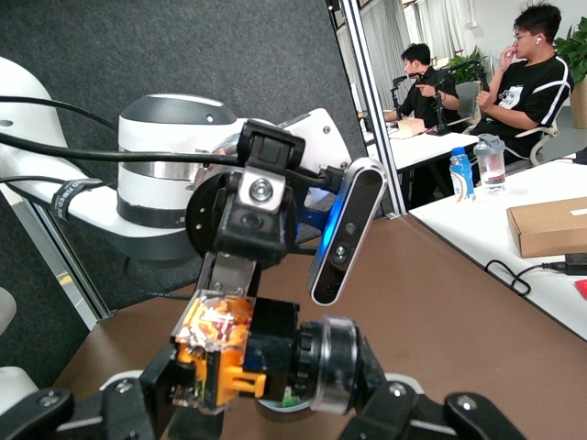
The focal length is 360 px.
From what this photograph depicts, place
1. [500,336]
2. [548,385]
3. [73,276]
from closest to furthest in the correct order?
[548,385] < [500,336] < [73,276]

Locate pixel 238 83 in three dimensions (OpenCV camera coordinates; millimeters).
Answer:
(-194, -472, 1210)

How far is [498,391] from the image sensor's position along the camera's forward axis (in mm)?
569

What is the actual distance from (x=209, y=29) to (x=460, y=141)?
5.295 ft

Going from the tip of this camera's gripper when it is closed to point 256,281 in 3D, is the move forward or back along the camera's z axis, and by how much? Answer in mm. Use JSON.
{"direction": "forward", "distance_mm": 29}

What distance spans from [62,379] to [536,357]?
117.9 cm

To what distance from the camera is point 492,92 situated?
7.999 ft

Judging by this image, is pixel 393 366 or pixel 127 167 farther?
pixel 393 366

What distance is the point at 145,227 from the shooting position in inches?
11.49

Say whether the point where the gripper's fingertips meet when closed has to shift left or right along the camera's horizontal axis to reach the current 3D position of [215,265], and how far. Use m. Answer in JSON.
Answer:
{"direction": "left", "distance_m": 0.028}

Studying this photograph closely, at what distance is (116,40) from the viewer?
3.659ft

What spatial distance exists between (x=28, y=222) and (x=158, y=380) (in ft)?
4.444

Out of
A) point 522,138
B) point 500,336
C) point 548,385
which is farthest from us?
point 522,138

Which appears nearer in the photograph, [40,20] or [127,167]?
[127,167]

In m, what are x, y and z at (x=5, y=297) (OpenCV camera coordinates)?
(-0.546, 0.143, 0.662)

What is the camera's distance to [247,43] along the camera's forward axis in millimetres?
1182

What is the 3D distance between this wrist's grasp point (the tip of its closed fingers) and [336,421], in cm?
54.0

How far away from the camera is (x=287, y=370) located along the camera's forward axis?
123mm

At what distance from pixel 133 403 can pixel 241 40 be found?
49.79 inches

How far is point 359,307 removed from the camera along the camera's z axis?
35.14 inches

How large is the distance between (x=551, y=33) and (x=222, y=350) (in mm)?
2861

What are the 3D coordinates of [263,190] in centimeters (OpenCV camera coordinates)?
(-1.3, -1.3, 14.8)

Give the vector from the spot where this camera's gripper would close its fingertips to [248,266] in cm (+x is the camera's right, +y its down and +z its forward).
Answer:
(-1.2, -3.8, 0.6)

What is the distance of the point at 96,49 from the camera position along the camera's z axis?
3.649 feet

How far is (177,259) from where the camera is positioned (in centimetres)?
31.1

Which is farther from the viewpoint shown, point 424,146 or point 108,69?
point 424,146

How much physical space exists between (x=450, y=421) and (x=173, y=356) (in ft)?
0.313
